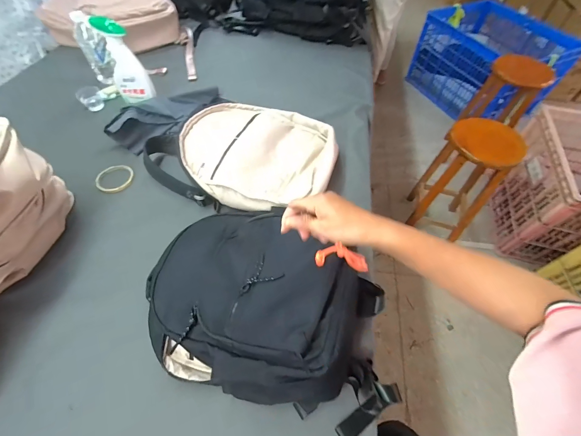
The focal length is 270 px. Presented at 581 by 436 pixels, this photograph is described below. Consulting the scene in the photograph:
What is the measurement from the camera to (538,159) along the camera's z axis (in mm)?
1434

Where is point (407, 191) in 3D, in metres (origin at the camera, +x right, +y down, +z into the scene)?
(0.782, -0.174, 1.812)

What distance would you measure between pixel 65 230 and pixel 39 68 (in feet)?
2.791

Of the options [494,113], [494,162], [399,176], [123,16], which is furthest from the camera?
[494,113]

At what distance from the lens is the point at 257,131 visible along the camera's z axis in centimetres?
67.8

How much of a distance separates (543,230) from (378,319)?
894 mm

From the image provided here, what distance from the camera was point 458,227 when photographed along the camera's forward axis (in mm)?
1432

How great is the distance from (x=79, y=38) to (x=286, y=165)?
2.549 ft

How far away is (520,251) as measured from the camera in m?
1.473

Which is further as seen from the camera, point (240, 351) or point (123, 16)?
point (123, 16)

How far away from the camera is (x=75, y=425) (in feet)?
1.418

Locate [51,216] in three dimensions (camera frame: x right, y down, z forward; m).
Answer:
(-0.510, -0.004, 0.579)

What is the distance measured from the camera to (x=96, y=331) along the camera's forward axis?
1.697 ft

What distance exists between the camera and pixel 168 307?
473mm

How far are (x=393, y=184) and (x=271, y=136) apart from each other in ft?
4.335

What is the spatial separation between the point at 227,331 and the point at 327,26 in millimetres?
1207

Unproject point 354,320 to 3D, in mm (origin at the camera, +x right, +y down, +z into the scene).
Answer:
(113, 181, 482)

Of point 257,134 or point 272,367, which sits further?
point 257,134

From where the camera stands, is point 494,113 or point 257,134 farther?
point 494,113

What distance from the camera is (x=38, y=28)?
49.42 inches

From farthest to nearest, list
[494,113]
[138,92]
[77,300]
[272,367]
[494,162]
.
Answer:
[494,113], [494,162], [138,92], [77,300], [272,367]

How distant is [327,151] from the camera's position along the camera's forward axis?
66.8 cm

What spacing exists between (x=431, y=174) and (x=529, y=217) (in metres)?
0.502
